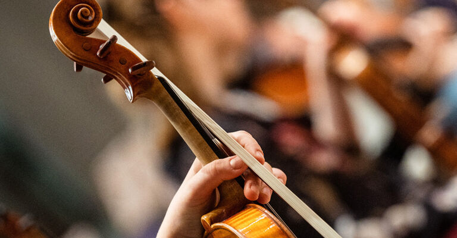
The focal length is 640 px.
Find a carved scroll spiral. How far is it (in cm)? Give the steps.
Location: (84, 18)
Edges: (72, 8), (96, 28)
Size in pixels = √((96 − 72)² + (28 − 8)²) = 31 px
Real size ≈ 2.6 cm
Distance from the camera = focal length × real size / size in pixels = 640 × 2.6 / 31 = 53.7 cm
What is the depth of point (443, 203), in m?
0.687
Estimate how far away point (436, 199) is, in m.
0.692
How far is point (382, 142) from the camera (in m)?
0.706
